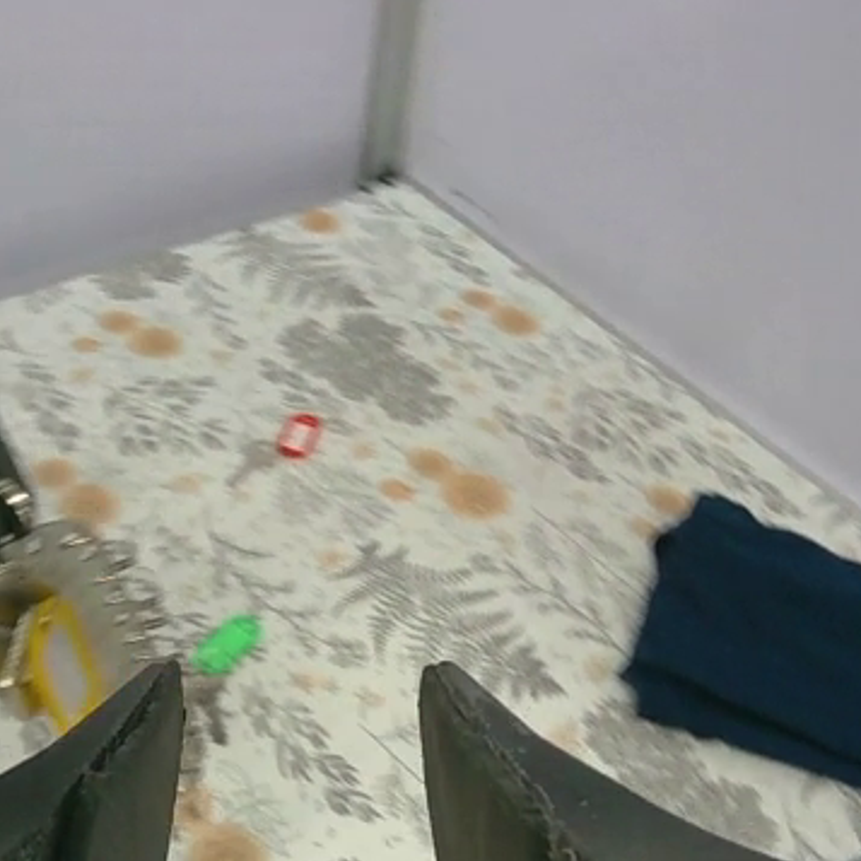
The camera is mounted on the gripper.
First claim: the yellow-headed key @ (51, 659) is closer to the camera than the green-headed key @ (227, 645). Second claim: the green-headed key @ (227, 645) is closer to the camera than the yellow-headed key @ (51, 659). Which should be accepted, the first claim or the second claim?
the first claim
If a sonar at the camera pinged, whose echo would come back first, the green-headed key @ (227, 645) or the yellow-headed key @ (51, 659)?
the yellow-headed key
